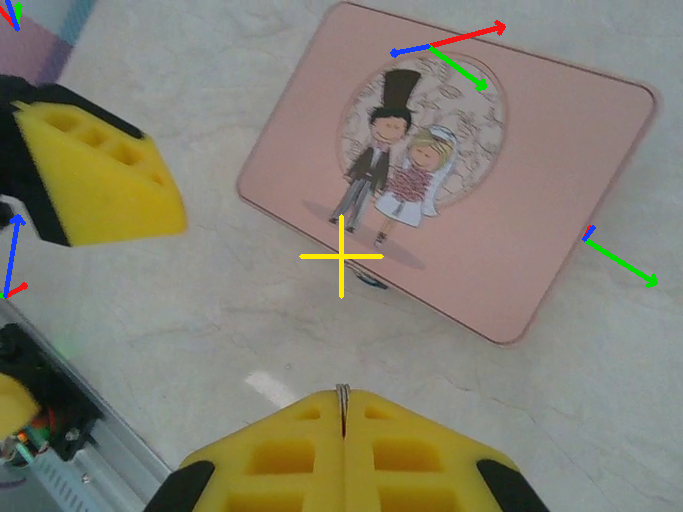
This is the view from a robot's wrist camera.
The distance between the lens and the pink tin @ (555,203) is 25 cm.
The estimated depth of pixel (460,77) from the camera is 28 cm.
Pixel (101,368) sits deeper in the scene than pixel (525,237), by 23 cm.
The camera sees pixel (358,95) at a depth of 31 cm.
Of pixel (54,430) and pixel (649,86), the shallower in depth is pixel (649,86).
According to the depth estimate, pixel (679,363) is 29 cm from the camera.
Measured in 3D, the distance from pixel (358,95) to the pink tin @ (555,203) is 16 cm.
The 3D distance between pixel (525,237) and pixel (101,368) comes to 47 cm.
